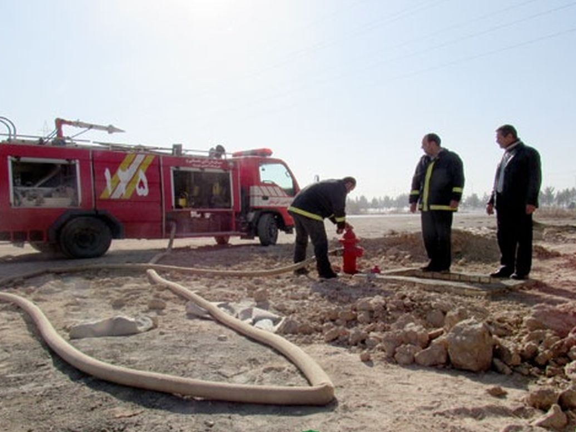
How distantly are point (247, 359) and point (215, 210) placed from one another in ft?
29.5

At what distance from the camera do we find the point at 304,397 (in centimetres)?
262

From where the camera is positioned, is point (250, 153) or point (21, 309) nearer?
point (21, 309)

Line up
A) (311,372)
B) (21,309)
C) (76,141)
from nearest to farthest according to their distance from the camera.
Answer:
1. (311,372)
2. (21,309)
3. (76,141)

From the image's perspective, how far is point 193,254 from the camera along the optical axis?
10141 mm

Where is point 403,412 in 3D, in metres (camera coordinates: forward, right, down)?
(2.64, 0.59, 1.00)

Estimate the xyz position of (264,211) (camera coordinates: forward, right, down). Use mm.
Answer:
(12840, -595, -103)

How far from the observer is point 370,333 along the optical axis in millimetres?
3947

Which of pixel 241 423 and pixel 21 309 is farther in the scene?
pixel 21 309

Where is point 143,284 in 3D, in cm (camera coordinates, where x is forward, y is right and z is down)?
(650, -182, 86)

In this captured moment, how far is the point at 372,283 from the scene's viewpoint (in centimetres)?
621

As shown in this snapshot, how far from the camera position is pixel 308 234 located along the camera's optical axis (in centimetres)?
731

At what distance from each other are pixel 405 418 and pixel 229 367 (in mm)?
1182

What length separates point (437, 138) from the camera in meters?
6.46

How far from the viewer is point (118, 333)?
4.00m

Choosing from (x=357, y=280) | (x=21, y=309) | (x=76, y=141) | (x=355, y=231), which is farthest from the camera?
(x=355, y=231)

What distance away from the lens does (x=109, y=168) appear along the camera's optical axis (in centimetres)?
1028

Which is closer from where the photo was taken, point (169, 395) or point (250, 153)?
point (169, 395)

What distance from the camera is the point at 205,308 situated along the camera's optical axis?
478cm

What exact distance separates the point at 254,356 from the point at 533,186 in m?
4.27

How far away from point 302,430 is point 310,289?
3.46m

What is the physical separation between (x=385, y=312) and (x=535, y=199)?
282 cm

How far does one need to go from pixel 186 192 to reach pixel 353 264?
5.93 meters
